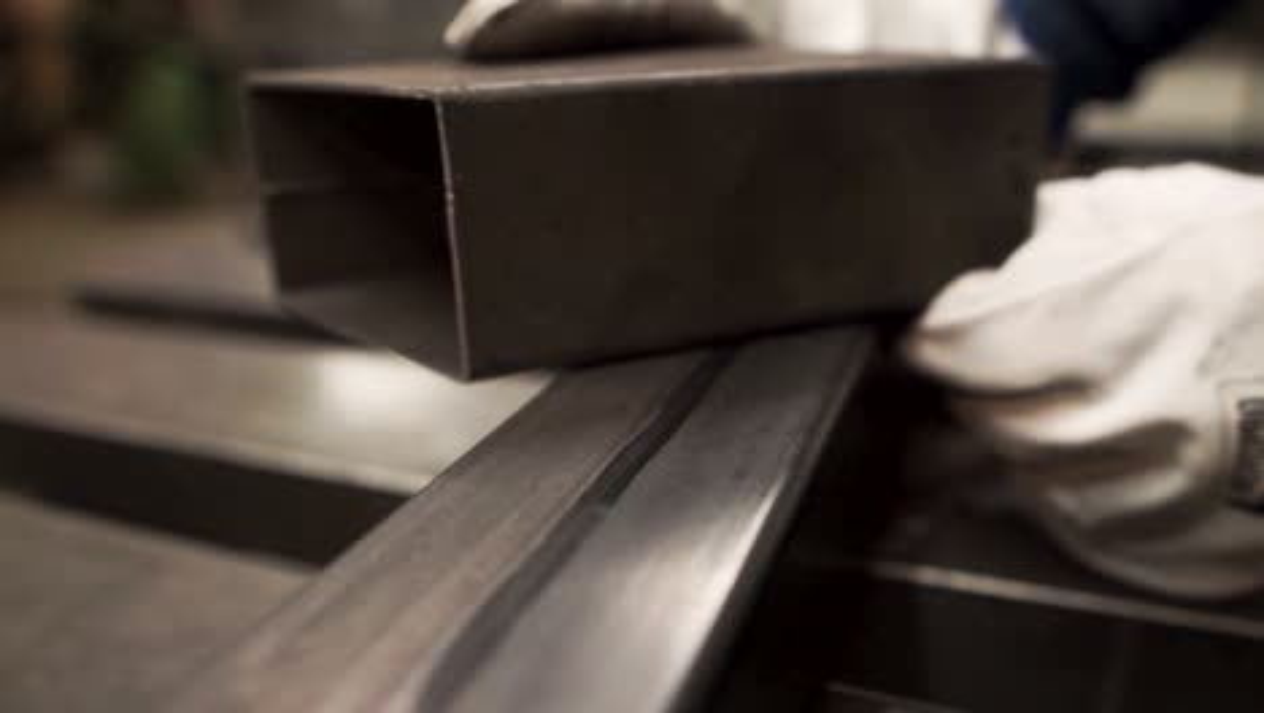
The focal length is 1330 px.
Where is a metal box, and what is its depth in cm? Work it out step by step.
Location: (633, 195)
Endpoints: (266, 217), (1038, 168)
Apparent span = √((1038 - 266)² + (217 - 168)²) = 774 px
Actual span ≈ 20.0 cm
Distance = focal length × actual span / apparent span = 1330 × 20.0 / 774 = 34.4 cm
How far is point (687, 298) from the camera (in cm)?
34.1
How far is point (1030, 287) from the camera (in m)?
0.347
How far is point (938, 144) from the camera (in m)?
0.362
